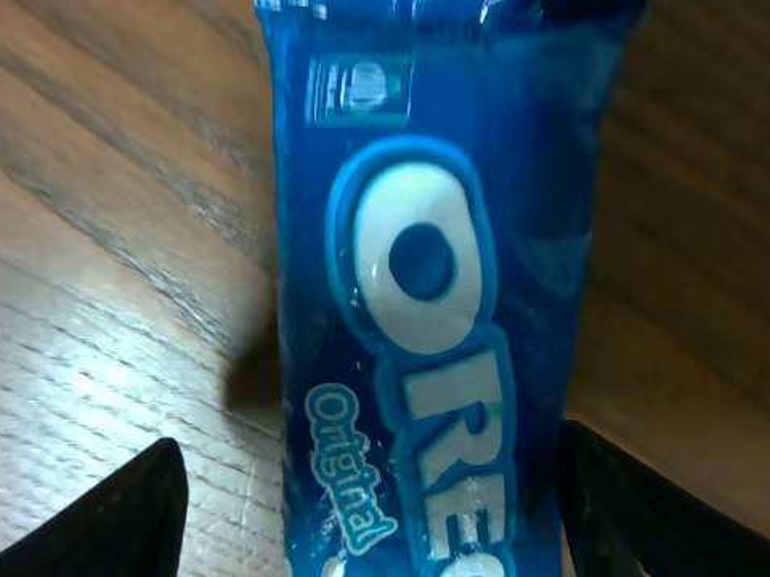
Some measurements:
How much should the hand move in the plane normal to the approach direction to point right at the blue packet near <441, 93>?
You'd move 1.2 centimetres right and 6.5 centimetres up.

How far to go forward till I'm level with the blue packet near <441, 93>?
Close to 0.7 centimetres.

